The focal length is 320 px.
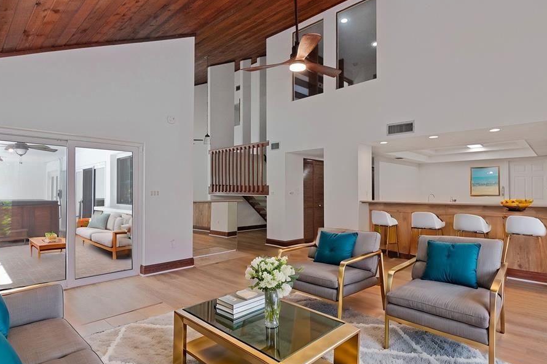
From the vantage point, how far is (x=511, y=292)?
419cm

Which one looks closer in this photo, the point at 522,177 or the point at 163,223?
the point at 163,223

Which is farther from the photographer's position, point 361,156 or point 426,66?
point 361,156

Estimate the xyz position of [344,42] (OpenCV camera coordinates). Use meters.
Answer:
(1.47, -2.89, 6.67)

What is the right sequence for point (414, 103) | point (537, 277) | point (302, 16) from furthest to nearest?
point (302, 16) > point (414, 103) > point (537, 277)

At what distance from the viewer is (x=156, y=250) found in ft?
16.8

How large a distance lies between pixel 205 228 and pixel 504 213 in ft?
24.9

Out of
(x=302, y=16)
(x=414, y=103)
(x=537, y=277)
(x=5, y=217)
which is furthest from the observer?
(x=302, y=16)

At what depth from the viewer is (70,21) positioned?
11.3 ft

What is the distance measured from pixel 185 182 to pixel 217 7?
2899mm

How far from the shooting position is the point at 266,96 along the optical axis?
28.8ft

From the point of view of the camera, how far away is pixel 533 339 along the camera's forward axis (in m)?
2.88

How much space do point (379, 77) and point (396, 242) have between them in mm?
3138

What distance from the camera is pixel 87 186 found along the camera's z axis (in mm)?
4569

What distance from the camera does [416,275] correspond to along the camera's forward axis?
10.3 feet

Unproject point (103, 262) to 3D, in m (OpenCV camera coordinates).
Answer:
(-2.54, 1.20, 4.72)

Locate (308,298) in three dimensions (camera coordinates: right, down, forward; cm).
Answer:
(44, 145, 397)

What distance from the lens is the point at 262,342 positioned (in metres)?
1.96

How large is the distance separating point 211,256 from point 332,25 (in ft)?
17.8

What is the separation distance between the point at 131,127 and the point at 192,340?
3524mm

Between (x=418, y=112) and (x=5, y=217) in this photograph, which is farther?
(x=418, y=112)

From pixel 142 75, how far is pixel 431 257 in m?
4.72

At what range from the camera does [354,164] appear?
635 cm
